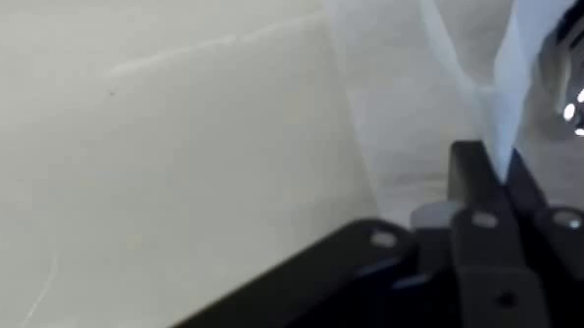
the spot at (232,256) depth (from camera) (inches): 12
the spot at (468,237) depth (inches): 5
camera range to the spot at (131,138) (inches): 11
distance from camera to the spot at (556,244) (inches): 5
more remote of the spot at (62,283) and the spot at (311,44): spot at (62,283)
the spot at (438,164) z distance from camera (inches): 10
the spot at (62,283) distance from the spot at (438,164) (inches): 7
